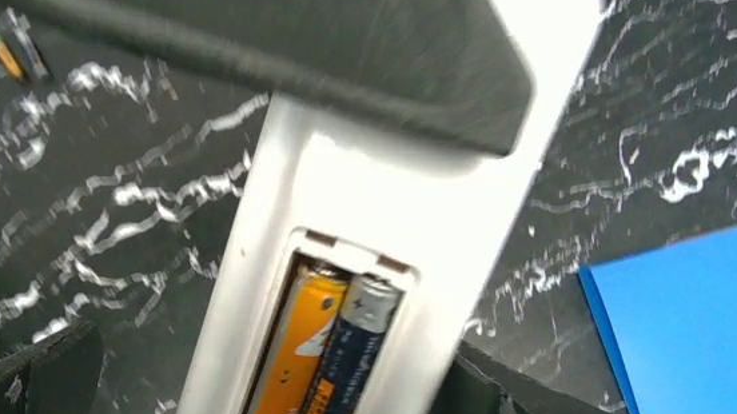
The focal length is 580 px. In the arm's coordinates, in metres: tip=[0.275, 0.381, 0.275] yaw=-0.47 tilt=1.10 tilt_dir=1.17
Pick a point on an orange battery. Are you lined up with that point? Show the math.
Orange battery: pixel (318, 286)
Going straight down, the gripper lands at: (252, 334)
Gap right in the picture: about 0.020 m
Gap up in the picture: about 0.003 m
Picture right, in the arm's axes = (cos(yaw), sin(yaw)) = (cos(-0.47), sin(-0.47)) = (0.892, -0.453)
Picture up, in the arm's axes = (-sin(yaw), cos(yaw)) = (0.453, 0.892)
Move = gap right * picture right + gap up * picture up = 0.020 * (0.892, -0.453) + 0.003 * (0.453, 0.892) = (0.019, -0.006) m
New position = tip + move = (0.275, 0.381) + (0.019, -0.006) = (0.294, 0.375) m
Length of the move = sqrt(0.019^2 + (-0.006)^2) = 0.01992 m
Lined up (within 0.02 m)? 0.01992 < 0.02, so yes
